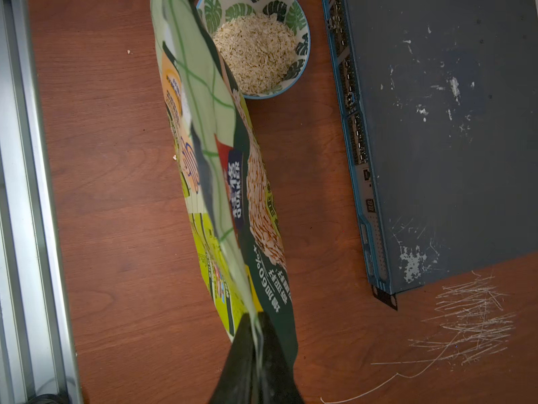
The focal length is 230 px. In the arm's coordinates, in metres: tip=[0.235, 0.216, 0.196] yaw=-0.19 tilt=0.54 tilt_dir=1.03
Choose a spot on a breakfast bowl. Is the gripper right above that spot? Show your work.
Breakfast bowl: at (301, 44)
Spot straight below the gripper: (228, 249)
Error right in the image ≈ 0.073 m
Error up in the image ≈ 0.215 m
Image right, in the arm's axes = (cos(yaw), sin(yaw)) = (cos(-0.19), sin(-0.19)) = (0.982, -0.189)
Image up, in the arm's axes = (-sin(yaw), cos(yaw)) = (0.189, 0.982)
Move = error right × image right + error up × image up = 0.073 × (0.982, -0.189) + 0.215 × (0.189, 0.982) = (0.112, 0.197) m
New position = tip + move = (0.235, 0.216) + (0.112, 0.197) = (0.347, 0.413) m
Length of the move = √(0.112² + 0.197²) = 0.227 m
Lined up (within 0.02 m)? 0.227 ≥ 0.02, so no
